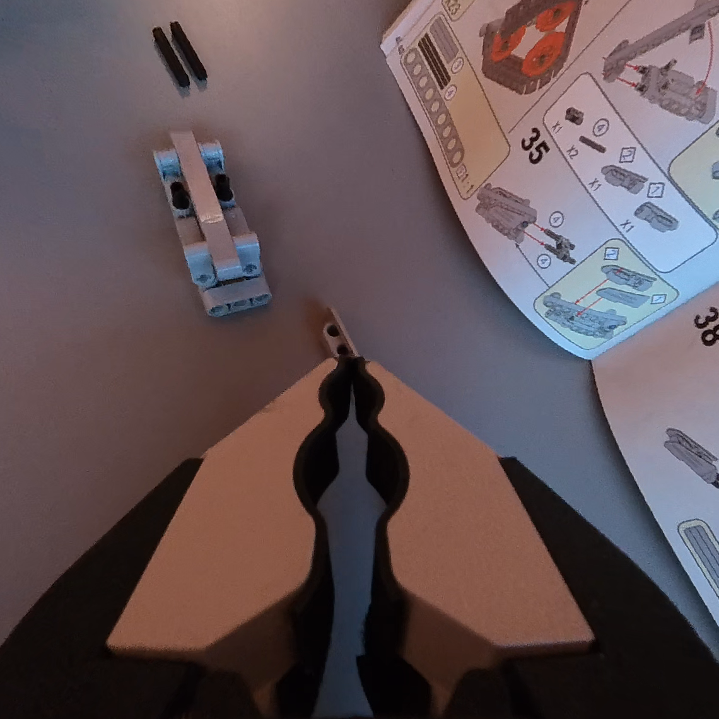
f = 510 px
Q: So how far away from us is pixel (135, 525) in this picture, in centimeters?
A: Roughly 7.9 cm
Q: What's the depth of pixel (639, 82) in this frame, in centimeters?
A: Roughly 15.9 cm
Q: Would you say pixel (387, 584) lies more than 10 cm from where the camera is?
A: No
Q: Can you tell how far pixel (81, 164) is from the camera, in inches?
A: Roughly 7.9 in
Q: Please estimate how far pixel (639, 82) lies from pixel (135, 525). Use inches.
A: Roughly 7.0 in
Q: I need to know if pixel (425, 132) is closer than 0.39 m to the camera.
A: Yes
